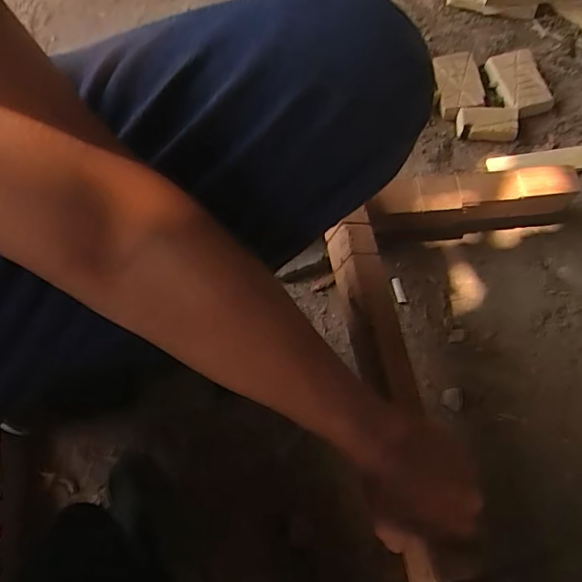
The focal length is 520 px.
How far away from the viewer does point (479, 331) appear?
0.567 meters

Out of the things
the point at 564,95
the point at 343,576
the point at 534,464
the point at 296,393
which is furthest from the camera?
the point at 564,95

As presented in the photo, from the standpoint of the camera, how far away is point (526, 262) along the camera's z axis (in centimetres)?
60.0

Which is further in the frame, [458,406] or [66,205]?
[458,406]

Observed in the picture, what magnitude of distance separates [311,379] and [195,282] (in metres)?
0.102

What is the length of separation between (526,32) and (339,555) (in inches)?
28.04

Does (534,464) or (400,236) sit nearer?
(534,464)

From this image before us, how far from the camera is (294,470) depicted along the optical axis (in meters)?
0.506

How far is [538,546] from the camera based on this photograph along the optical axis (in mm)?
505

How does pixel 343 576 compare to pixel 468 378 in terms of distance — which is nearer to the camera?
pixel 343 576

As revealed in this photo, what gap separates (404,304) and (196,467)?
0.284m

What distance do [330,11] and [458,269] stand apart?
40.9 cm

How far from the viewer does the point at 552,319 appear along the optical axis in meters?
0.572

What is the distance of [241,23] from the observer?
0.820ft

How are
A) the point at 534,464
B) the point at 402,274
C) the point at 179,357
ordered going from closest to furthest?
the point at 179,357, the point at 534,464, the point at 402,274

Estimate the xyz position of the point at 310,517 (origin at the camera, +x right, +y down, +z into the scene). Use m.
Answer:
(0.019, 0.216, 0.496)

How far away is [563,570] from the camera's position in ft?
1.621

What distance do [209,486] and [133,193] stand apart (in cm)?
38.0

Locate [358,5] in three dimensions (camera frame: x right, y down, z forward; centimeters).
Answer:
(3.2, -13.8, 25.1)

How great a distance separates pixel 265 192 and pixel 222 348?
86 millimetres

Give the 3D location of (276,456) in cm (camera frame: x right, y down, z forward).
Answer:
(-1.4, 16.2, 50.9)

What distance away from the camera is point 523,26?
0.727 metres

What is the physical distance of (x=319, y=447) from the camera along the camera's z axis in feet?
1.665
